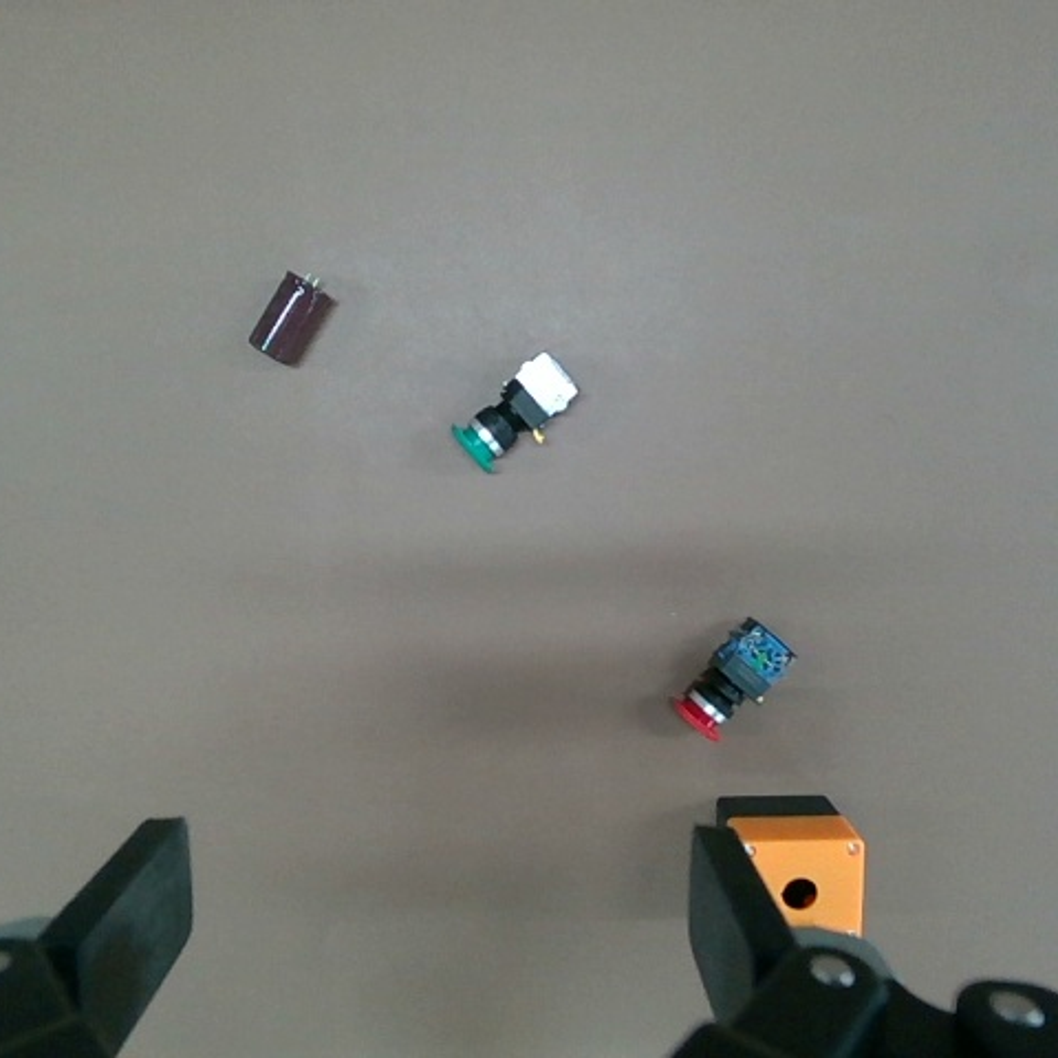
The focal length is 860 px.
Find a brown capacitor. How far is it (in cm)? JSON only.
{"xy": [300, 307], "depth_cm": 52.0}
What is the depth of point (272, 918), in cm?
60.3
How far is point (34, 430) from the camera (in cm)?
55.9
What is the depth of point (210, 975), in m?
0.610
